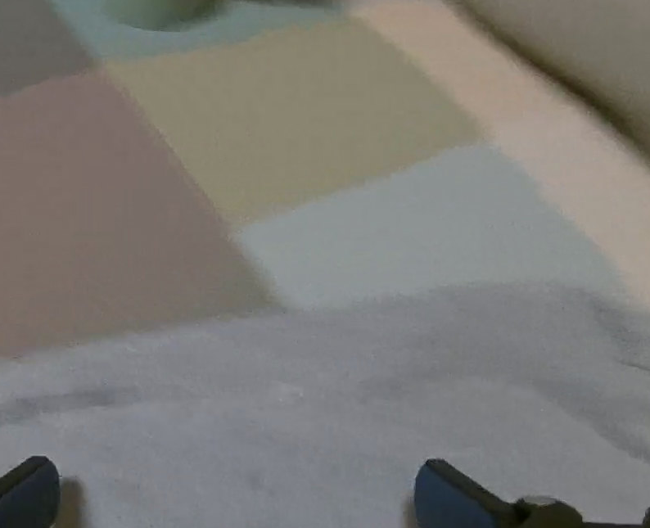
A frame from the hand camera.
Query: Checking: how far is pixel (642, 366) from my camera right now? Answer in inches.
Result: 10 in
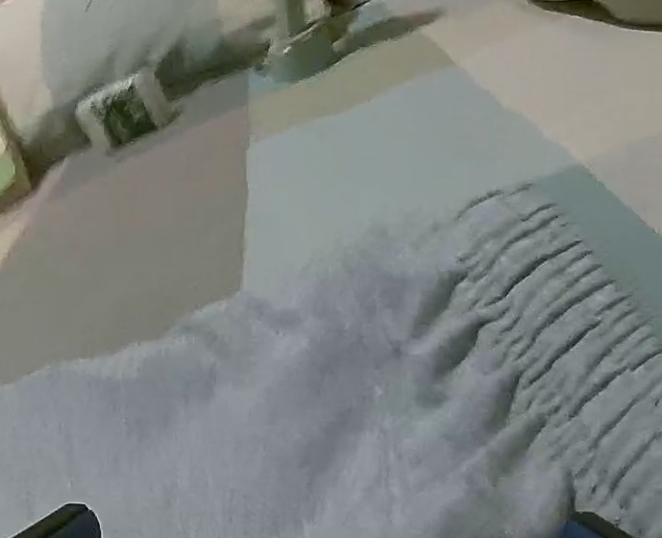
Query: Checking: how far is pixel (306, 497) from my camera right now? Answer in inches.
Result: 8 in
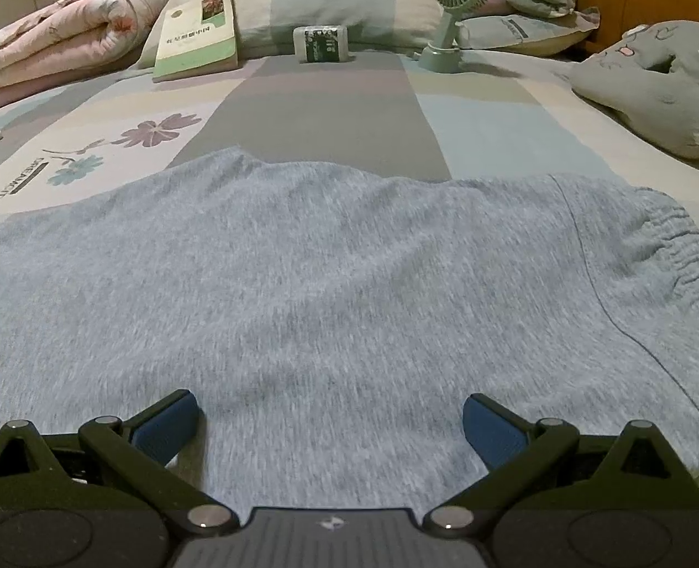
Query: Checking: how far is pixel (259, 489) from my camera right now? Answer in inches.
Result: 5 in
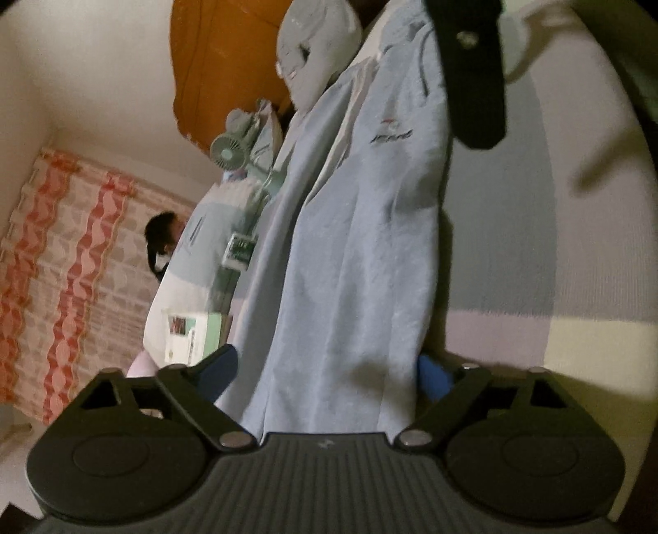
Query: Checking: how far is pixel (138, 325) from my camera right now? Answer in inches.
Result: 84 in
